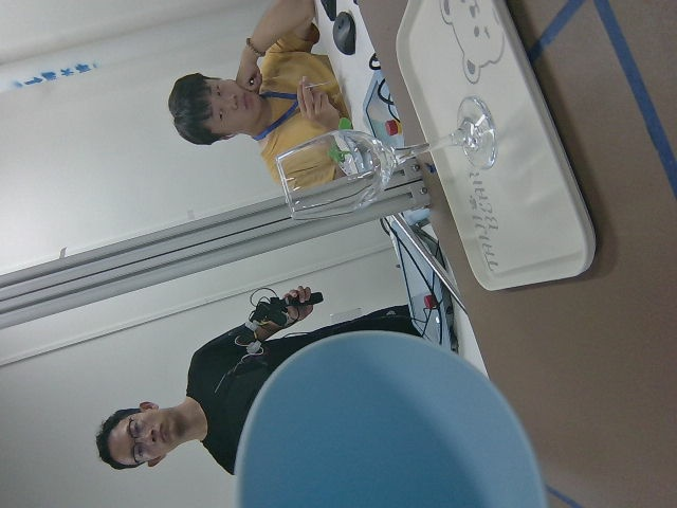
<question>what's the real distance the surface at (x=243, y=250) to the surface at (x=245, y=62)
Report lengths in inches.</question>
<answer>40.9</answer>
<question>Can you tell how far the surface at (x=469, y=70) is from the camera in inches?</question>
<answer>17.9</answer>
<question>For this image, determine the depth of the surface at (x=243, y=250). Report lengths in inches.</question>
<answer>24.4</answer>
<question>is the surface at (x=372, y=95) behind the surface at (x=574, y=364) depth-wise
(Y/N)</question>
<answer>Y.</answer>
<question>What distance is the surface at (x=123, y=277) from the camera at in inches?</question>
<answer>23.7</answer>
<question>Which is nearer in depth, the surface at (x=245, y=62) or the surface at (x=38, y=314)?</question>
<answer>surface at (x=38, y=314)</answer>
